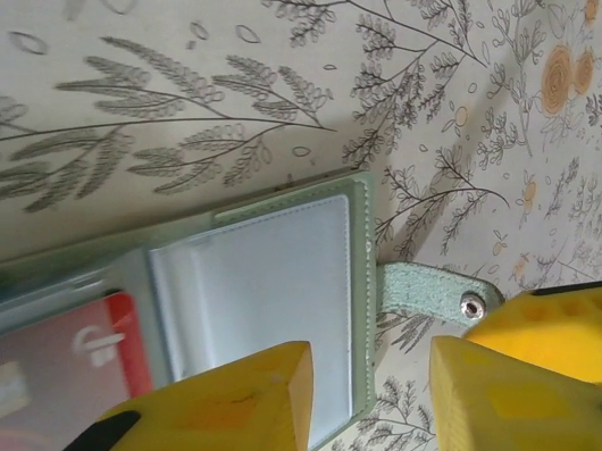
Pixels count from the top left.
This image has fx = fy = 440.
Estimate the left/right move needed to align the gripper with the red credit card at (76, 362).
Left 61 mm

